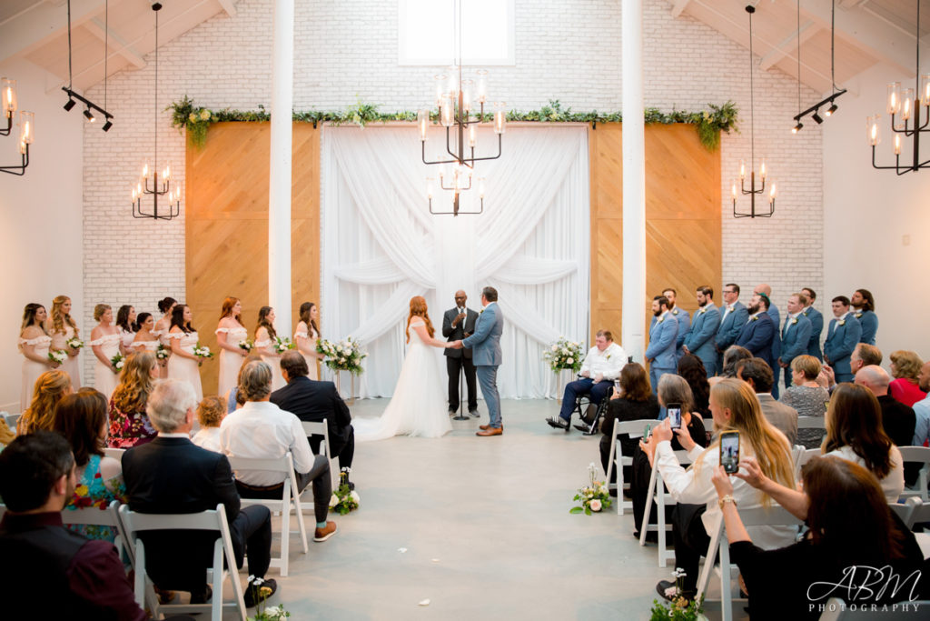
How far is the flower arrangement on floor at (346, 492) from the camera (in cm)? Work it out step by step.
Edges: (343, 470), (343, 514)
Real size ≈ 33.7 cm
Size in the image = 514 - 470 = 44 px
Focal length ≈ 730 px
Distance from the camera = focal length * real size / size in the image = 730 * 33.7 / 44 = 559.1 cm
